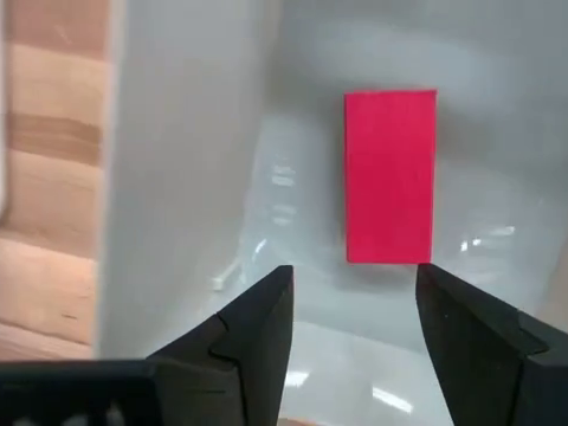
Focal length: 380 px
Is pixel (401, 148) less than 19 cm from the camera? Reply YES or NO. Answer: YES.
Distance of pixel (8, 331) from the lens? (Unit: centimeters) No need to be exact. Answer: Around 21 cm.
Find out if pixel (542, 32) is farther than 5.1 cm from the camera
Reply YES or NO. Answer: YES.
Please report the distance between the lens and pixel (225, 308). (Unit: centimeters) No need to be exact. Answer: Around 8 cm.
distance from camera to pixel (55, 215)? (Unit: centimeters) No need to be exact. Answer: Around 19 cm.
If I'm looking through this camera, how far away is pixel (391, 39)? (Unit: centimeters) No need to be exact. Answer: Around 14 cm.
